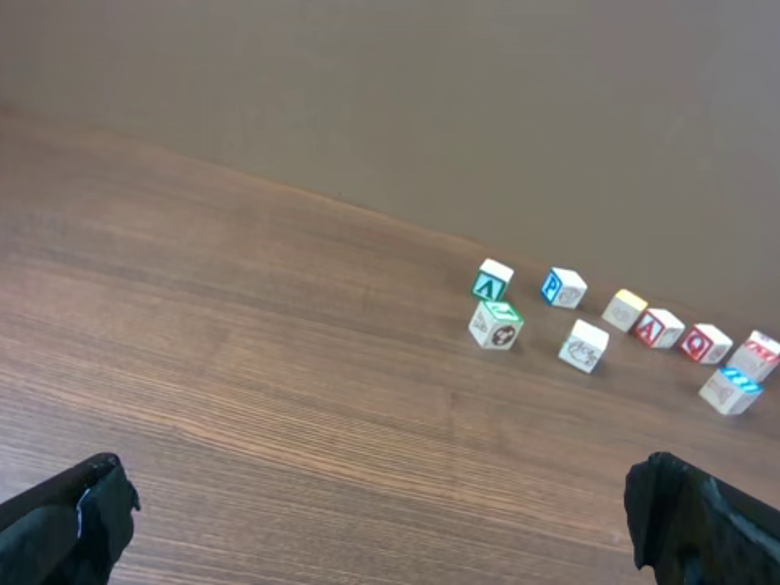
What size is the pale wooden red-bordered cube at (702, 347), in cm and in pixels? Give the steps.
True size ≈ 3.9 cm
Edges: (693, 360), (718, 329)
Size in the image = sqrt((718 - 693)^2 + (360 - 329)^2) = 40 px
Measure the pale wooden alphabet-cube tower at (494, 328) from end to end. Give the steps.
True size ≈ 4.3 cm
Edges: (485, 348), (506, 302)
Size in the image = sqrt((506 - 485)^2 + (348 - 302)^2) = 51 px
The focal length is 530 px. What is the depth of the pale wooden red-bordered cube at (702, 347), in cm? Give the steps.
Depth = focal length * true size / size in the image = 530 * 3.9 / 40 = 51.7 cm
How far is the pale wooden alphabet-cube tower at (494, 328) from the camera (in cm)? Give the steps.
Depth = focal length * true size / size in the image = 530 * 4.3 / 51 = 44.7 cm
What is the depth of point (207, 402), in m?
0.309
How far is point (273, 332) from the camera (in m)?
0.381
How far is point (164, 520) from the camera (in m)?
0.243
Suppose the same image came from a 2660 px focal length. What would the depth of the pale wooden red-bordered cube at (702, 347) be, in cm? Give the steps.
Depth = focal length * true size / size in the image = 2660 * 3.9 / 40 = 259.4 cm
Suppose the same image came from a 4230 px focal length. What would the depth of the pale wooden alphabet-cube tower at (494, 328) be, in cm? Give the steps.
Depth = focal length * true size / size in the image = 4230 * 4.3 / 51 = 356.6 cm
